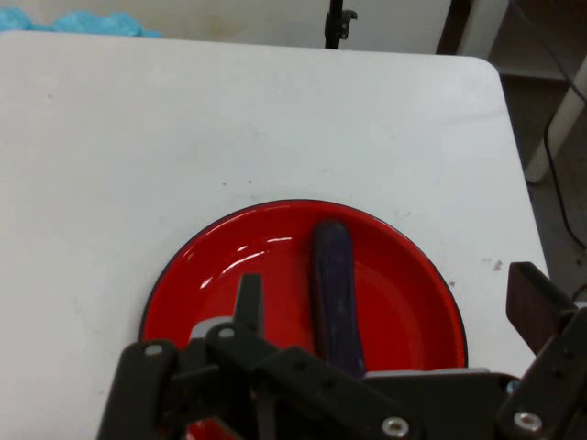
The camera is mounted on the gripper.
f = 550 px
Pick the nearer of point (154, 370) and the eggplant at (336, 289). Point (154, 370)
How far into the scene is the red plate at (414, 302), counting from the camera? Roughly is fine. 45 cm
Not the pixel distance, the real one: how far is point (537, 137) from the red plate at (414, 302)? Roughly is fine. 115 cm
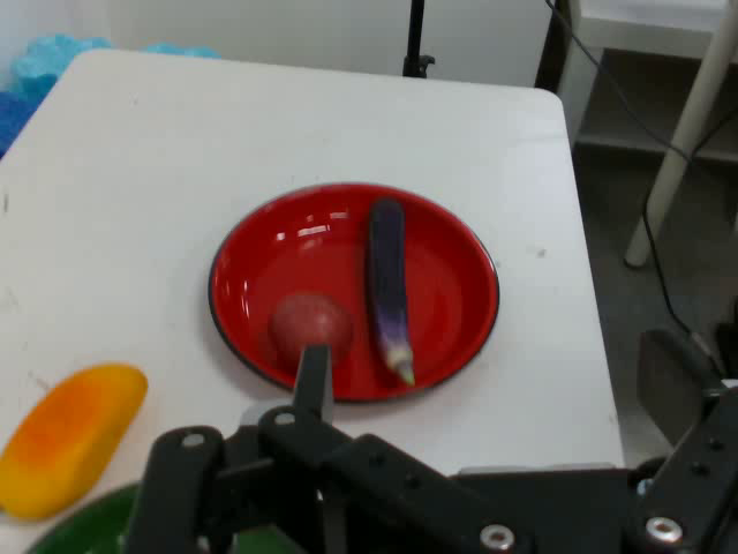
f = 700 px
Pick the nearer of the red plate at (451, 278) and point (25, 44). The red plate at (451, 278)
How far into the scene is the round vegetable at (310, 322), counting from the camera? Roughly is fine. 52 cm
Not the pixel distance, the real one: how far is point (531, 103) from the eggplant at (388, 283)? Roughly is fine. 39 cm
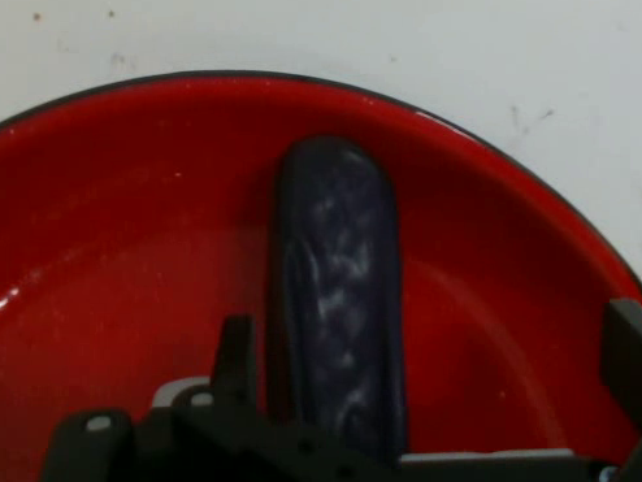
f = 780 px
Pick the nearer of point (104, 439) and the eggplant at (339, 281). Point (104, 439)
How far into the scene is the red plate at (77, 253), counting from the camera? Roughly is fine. 23 cm
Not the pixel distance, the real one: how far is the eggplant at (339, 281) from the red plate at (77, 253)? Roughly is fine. 8 cm
